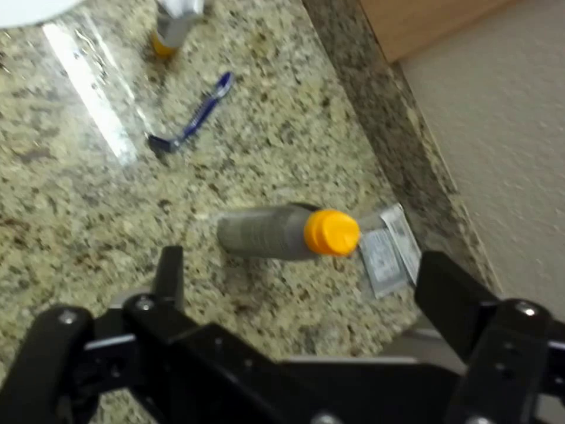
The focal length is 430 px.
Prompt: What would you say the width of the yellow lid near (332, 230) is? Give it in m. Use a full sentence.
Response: From the image, the width of the yellow lid near (332, 230) is estimated at 0.041 m.

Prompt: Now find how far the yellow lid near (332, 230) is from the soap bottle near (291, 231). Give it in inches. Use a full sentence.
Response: distance from the soap bottle near (291, 231) to the yellow lid near (332, 230) is roughly 1.7 in

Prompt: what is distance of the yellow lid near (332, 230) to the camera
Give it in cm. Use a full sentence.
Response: The camera is separated from the yellow lid near (332, 230) by 31.4 cm.

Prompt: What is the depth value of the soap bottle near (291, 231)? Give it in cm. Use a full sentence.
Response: The soap bottle near (291, 231) lies at roughly 35.1 cm from the camera.

